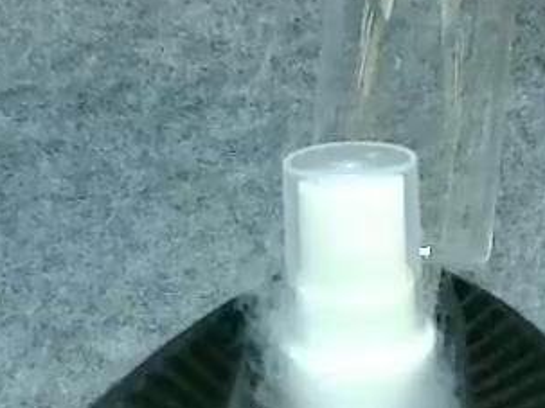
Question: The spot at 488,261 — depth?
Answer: Approximately 196 mm

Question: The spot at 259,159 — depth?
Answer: Approximately 205 mm

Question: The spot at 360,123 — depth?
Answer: Approximately 200 mm

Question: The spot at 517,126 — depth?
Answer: Approximately 194 mm

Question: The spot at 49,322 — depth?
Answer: Approximately 216 mm

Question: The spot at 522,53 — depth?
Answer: Approximately 193 mm

